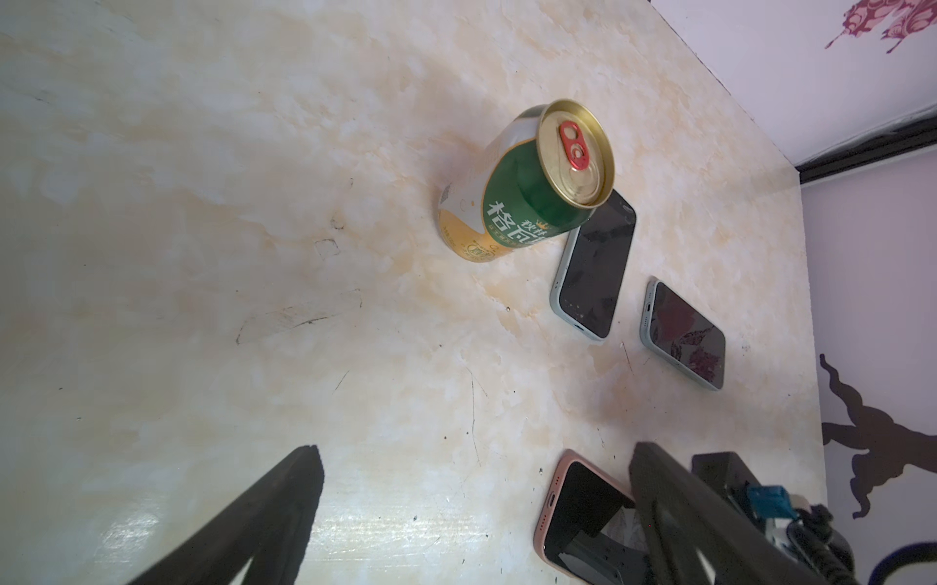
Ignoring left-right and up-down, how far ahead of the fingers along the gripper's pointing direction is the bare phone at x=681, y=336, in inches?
It's 9.5 in.
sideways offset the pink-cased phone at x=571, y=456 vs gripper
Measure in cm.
Just about 8.5 cm to the right.
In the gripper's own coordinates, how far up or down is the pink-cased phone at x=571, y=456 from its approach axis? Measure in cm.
You'd move 16.2 cm down.
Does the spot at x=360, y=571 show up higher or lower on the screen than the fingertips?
In the frame, the spot at x=360, y=571 appears lower than the fingertips.
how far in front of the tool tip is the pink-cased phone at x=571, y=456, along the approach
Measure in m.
It's 0.122 m.
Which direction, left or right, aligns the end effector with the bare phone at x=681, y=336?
Right, no doubt.
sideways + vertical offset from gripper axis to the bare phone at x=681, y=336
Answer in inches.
You'd move 9.4 in to the right and 5.3 in down.
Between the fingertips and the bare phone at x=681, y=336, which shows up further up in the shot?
In the shot, the bare phone at x=681, y=336 appears further up.
